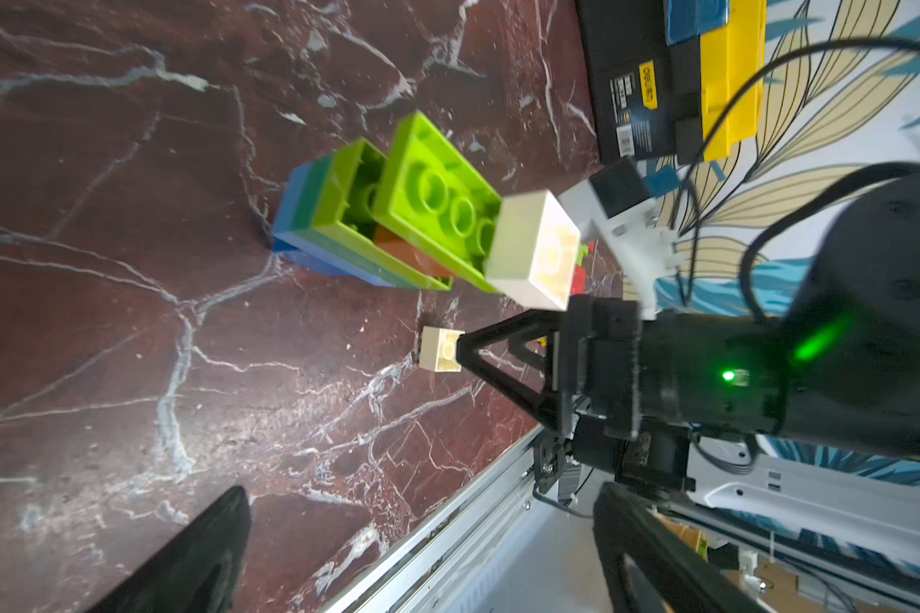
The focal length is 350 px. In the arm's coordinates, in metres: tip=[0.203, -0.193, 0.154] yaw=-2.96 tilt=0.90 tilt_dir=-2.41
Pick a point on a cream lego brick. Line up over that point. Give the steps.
Cream lego brick: pixel (535, 241)
Where the gripper would land: (236, 390)
Error right in the picture ≈ 0.047 m
Error up in the picture ≈ 0.069 m
Picture right, in the arm's axes = (cos(yaw), sin(yaw)) = (cos(-2.96), sin(-2.96)) = (-0.984, -0.181)
Picture up, in the arm's axes = (-sin(yaw), cos(yaw)) = (0.181, -0.984)
Move = error right × picture right + error up × picture up = 0.047 × (-0.984, -0.181) + 0.069 × (0.181, -0.984) = (-0.034, -0.076) m
Goal = tip + move = (0.203, -0.193) + (-0.034, -0.076) = (0.169, -0.269) m
Length of the move = √((-0.034)² + (-0.076)²) = 0.083 m
Lined up before moving (within 0.02 m)? 0.083 ≥ 0.02, so no
